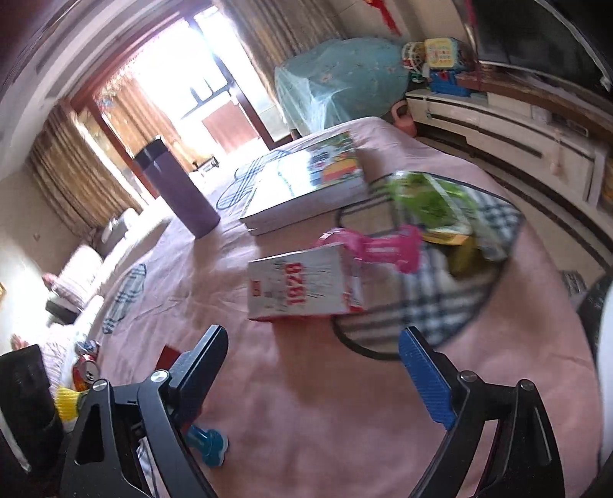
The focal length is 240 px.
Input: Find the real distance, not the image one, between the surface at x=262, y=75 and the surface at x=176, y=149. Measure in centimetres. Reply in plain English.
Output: I'd say 206.3 centimetres.
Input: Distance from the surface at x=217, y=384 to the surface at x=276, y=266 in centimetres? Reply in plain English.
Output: ~12.1 centimetres
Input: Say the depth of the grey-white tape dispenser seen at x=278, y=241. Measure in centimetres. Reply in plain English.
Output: The camera can't see the grey-white tape dispenser from here.
